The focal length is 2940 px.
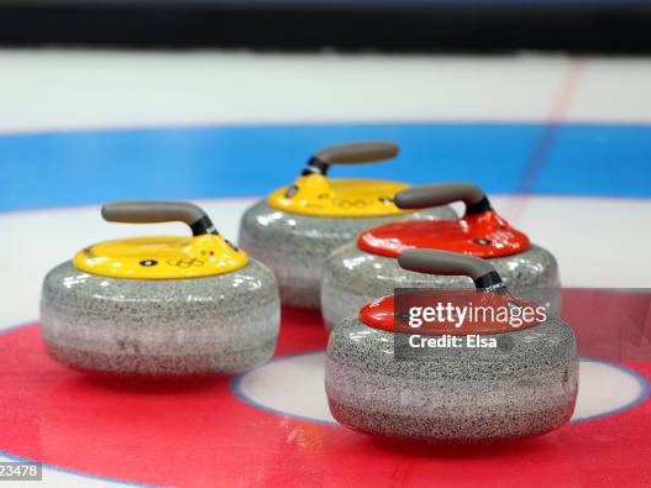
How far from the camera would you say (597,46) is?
55.7 feet

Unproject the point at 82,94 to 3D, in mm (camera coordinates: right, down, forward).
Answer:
(-1226, -753, 14813)

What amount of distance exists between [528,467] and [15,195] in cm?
563

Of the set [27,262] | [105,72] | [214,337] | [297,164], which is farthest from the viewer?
[105,72]

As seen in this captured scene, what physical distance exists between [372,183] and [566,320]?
1350 millimetres

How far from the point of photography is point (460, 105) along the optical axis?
1427 centimetres

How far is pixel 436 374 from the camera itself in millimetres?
4949

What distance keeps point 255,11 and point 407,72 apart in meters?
1.36

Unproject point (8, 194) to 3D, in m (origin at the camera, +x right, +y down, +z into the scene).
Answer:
(-1.13, -0.18, 10.46)

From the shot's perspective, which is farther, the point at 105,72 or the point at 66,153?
the point at 105,72

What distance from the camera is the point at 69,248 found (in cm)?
872

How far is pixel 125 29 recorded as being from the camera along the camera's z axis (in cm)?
1770

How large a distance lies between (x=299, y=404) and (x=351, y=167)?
5.92 metres

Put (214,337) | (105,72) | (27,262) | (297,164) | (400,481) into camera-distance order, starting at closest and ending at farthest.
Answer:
(400,481), (214,337), (27,262), (297,164), (105,72)

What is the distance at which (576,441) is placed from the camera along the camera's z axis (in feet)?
17.5

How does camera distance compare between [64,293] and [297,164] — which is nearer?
[64,293]

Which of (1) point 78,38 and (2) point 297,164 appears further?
(1) point 78,38

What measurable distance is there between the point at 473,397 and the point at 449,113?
9.05 meters

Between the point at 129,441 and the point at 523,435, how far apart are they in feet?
2.50

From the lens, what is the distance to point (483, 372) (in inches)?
195

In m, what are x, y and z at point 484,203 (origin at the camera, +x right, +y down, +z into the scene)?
(0.35, -0.09, 6.37)

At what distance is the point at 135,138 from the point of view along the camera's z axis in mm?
12860

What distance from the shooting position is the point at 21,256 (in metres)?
8.50
